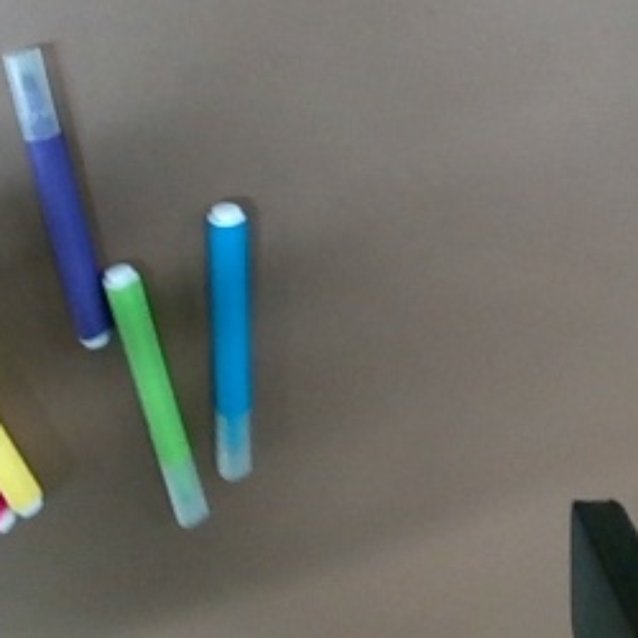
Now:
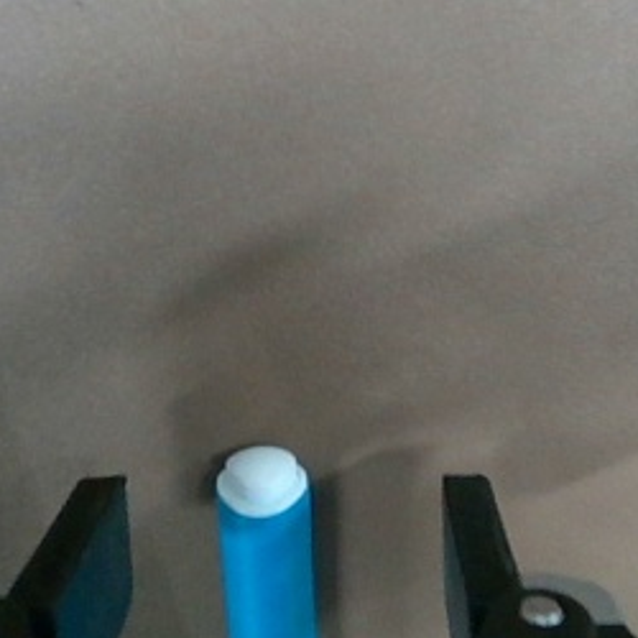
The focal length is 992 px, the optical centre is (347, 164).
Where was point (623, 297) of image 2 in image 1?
[377, 152]
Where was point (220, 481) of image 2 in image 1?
[209, 215]
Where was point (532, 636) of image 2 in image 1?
on the gripper
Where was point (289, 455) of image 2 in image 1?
[237, 207]
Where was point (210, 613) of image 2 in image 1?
[202, 277]
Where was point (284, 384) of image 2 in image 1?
[237, 178]
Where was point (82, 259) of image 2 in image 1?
[159, 120]
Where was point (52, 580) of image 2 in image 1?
on the gripper
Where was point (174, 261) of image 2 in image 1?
[195, 124]
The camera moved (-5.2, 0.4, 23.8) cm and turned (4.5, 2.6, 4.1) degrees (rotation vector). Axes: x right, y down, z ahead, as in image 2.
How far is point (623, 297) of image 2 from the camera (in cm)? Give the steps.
In image 1: (377, 152)
Lens distortion: small
Without the rotation = (377, 152) rotated by (-4.5, -2.6, -4.1) degrees = (334, 229)
Shift in x = 334 − 623 = -289 px
Pixels from centre = 334 − 347 = -13 px
Depth = (focal length × move right − pixels from centre × move ahead) / shift = (992 × (-5.2) − (-13) × 23.8) / (-289) = (-5158.4 − (-309.4)) / (-289) = -4849 / (-289) = 16.8 cm
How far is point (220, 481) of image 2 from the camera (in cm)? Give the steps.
In image 1: (209, 215)
Lens distortion: small
Without the rotation = (209, 215) rotated by (-4.5, -2.6, -4.1) degrees = (168, 306)
Shift in y = 306 − 481 = -175 px
Pixels from centre = 306 − 164 = 142 px
Depth = (focal length × move down − pixels from centre × move ahead) / shift = (992 × 0.4 − 142 × 23.8) / (-175) = (396.8 − 3379.6) / (-175) = -2982.8 / (-175) = 17.0 cm
